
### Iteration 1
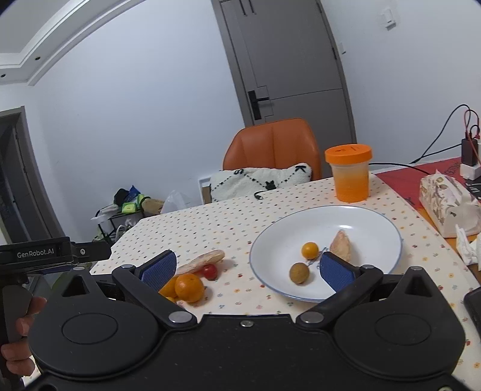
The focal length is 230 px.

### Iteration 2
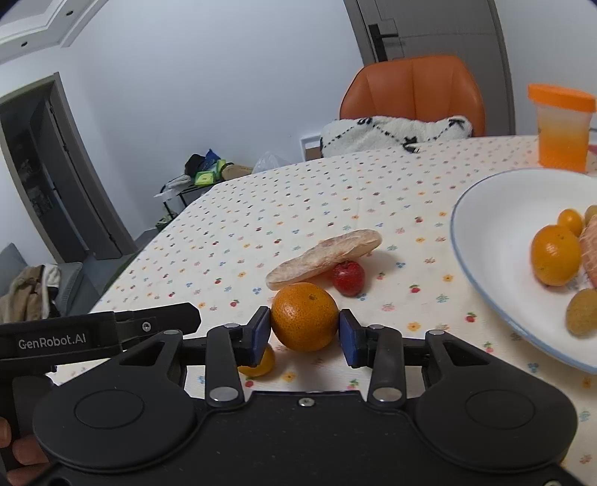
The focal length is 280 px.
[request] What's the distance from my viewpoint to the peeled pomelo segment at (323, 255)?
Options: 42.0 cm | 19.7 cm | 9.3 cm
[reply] 19.7 cm
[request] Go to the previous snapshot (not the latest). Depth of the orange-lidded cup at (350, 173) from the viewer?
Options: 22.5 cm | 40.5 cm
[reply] 40.5 cm
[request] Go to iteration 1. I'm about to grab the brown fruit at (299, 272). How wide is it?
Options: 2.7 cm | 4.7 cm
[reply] 2.7 cm
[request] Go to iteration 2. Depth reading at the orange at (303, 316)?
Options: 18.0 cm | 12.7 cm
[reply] 12.7 cm
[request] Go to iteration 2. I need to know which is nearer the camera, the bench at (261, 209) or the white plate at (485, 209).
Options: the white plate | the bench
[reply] the white plate
